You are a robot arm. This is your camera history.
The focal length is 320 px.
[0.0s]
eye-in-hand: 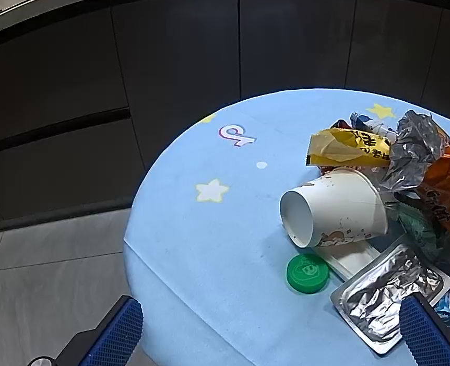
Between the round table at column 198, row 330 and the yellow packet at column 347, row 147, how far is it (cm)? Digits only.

21.3

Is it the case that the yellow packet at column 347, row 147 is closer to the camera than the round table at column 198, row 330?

no

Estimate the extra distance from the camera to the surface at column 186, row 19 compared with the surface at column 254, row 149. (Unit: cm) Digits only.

35.7

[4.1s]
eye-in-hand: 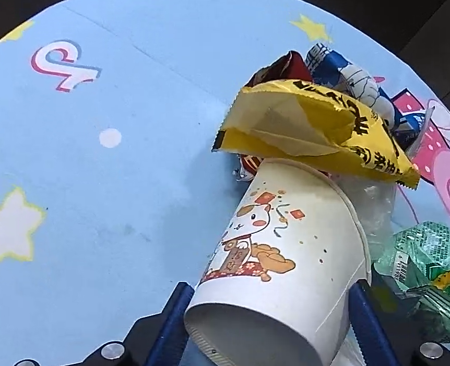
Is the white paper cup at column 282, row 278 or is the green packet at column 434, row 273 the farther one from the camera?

green packet

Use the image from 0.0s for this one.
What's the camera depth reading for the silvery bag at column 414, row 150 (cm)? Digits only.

23.2

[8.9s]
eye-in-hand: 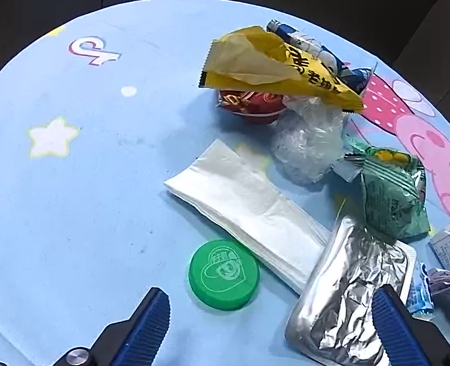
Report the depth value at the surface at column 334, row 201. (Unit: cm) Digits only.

22.0

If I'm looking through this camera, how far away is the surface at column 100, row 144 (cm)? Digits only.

20.1

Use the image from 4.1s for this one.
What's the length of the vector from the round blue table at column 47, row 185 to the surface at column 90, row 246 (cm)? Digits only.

4.1

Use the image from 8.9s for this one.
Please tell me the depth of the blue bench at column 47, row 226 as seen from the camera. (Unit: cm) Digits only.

15.7

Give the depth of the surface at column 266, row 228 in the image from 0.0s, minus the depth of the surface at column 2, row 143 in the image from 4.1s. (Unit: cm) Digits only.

16.1

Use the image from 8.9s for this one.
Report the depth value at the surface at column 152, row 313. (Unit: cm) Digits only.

9.6

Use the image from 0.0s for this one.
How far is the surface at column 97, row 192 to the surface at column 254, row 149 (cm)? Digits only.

84.5

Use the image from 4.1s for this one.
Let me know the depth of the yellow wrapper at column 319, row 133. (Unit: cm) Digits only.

11.5

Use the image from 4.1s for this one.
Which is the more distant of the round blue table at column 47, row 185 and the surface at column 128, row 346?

round blue table at column 47, row 185

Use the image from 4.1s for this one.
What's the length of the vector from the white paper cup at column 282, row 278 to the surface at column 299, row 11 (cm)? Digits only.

32.8

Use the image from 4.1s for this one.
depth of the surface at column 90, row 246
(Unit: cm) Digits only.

14.0

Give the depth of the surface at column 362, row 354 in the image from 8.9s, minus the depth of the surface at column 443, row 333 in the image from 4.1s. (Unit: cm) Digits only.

2.6

